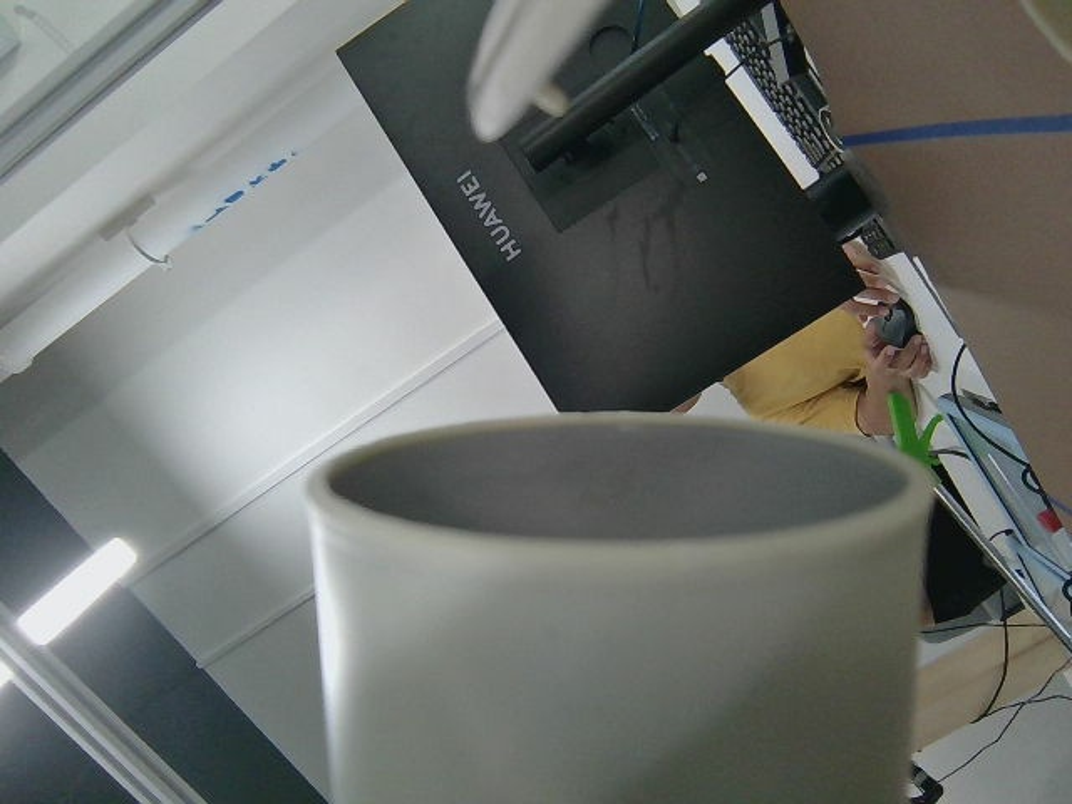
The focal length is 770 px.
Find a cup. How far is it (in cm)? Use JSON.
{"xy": [590, 607], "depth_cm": 6.9}
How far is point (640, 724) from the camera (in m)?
0.070
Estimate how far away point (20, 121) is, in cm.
62.4
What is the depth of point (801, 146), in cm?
103.9
